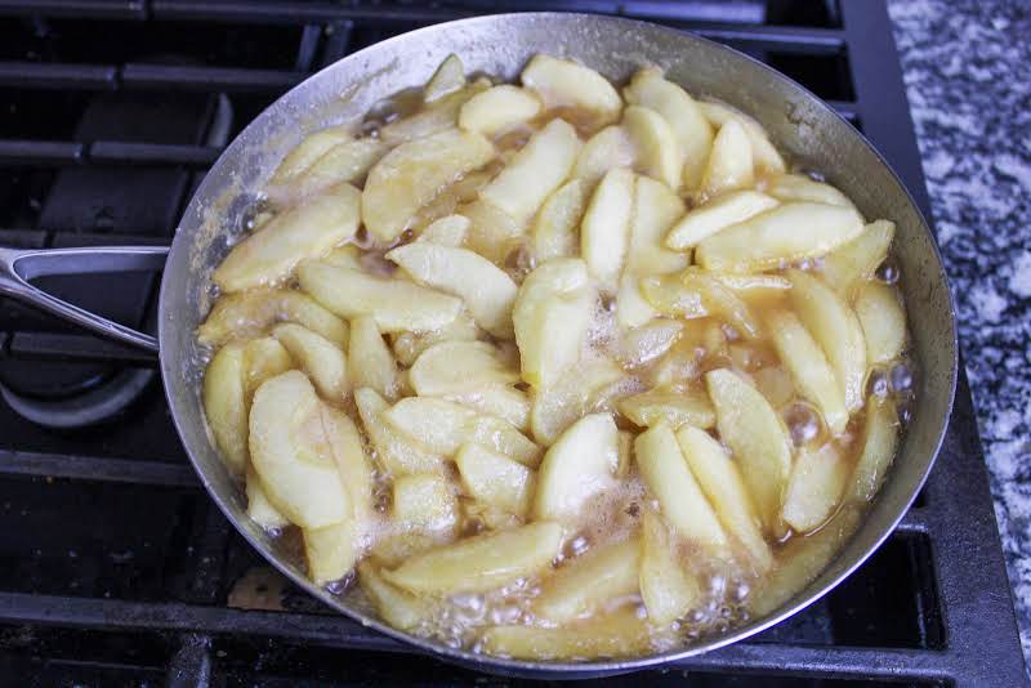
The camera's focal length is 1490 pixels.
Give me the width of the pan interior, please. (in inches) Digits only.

12.5

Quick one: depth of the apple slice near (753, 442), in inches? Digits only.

21.2

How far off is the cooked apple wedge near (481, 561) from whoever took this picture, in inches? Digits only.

19.9

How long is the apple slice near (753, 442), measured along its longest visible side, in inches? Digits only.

2.5

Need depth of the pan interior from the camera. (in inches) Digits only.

26.1

